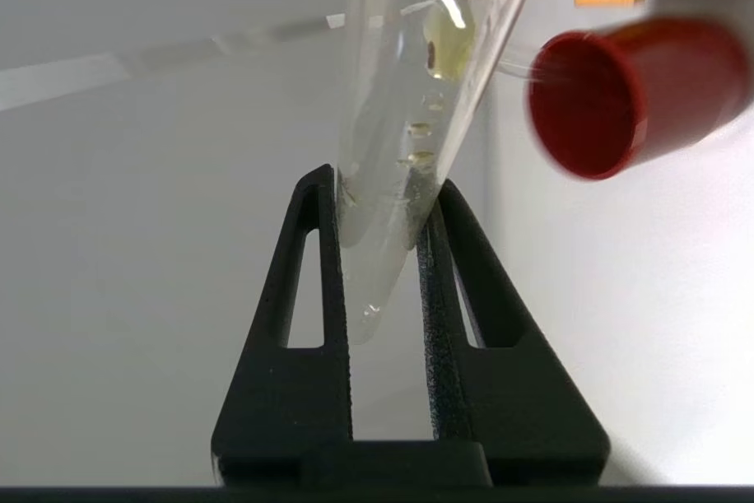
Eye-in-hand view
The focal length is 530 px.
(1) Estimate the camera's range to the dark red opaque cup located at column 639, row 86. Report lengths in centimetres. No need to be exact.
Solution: 25 centimetres.
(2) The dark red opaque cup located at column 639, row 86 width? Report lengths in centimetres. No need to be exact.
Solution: 7 centimetres.
